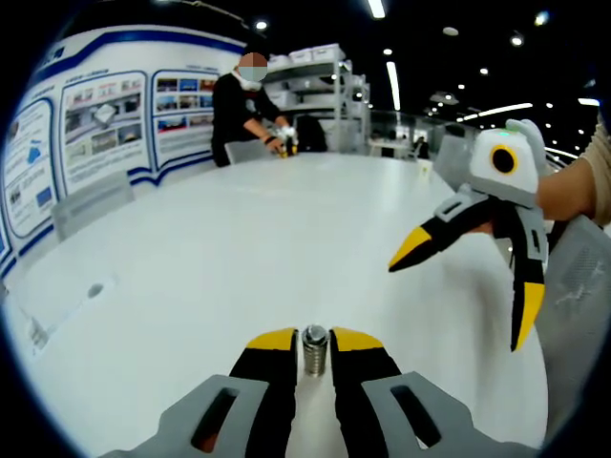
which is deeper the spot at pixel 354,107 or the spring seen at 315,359 The spot at pixel 354,107.
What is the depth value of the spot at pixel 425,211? 16.9 inches.
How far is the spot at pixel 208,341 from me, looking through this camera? 6.0 inches.
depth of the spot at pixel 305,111 85.4 inches.
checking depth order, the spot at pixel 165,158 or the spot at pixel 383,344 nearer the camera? The spot at pixel 383,344.
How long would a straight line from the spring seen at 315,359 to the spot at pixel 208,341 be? 4.2 inches.
